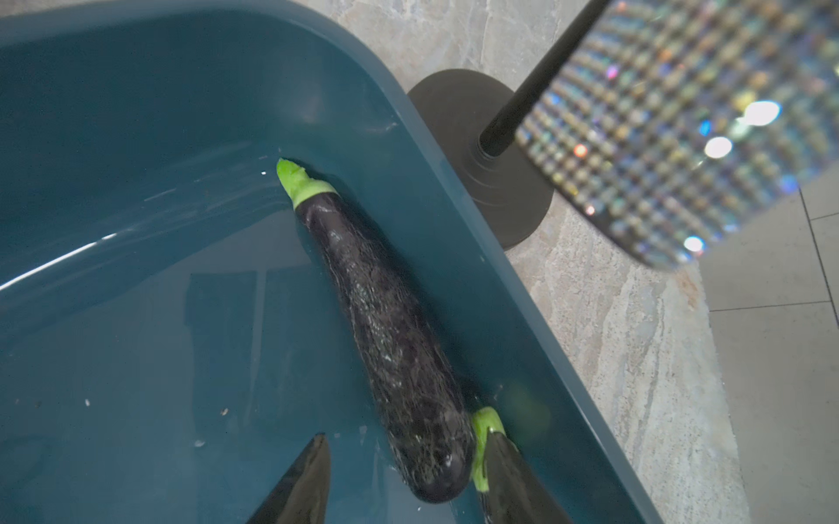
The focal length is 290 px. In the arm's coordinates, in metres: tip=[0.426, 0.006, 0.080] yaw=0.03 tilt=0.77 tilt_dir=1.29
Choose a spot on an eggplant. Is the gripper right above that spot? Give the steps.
Eggplant: at (421, 406)
Going straight down, the gripper lands at: (390, 429)
Offset right in the image: about 0.009 m
Offset up in the image: about 0.009 m
Image right, in the arm's axes = (cos(yaw), sin(yaw)) = (cos(0.03), sin(0.03)) = (1.000, 0.030)
Image up, in the arm's axes = (-sin(yaw), cos(yaw)) = (-0.030, 1.000)
Move = offset right * image right + offset up * image up = 0.009 * (1.000, 0.030) + 0.009 * (-0.030, 1.000) = (0.009, 0.009) m
Goal = tip + move = (0.426, 0.006) + (0.009, 0.009) = (0.435, 0.015) m
Length of the move = sqrt(0.009^2 + 0.009^2) = 0.013 m
Lined up (within 0.02 m)? 0.013 < 0.02, so yes
